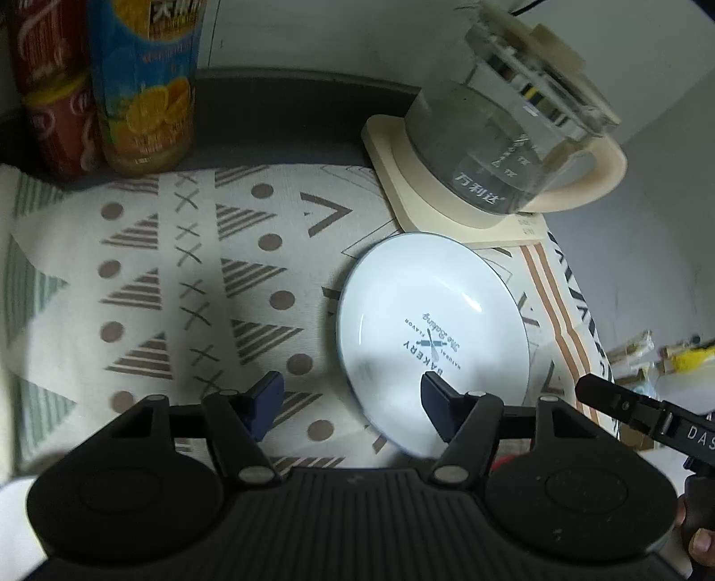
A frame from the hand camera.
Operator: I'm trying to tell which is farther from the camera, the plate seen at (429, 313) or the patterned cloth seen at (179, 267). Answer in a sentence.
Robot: Between the plate seen at (429, 313) and the patterned cloth seen at (179, 267), the one lying at greater depth is the plate.
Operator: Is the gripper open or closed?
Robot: Open
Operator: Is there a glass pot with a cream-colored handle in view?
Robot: Yes
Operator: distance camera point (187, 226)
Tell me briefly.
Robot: Point (187, 226) has a depth from the camera of 22.3 cm.
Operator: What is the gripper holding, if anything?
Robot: Nothing
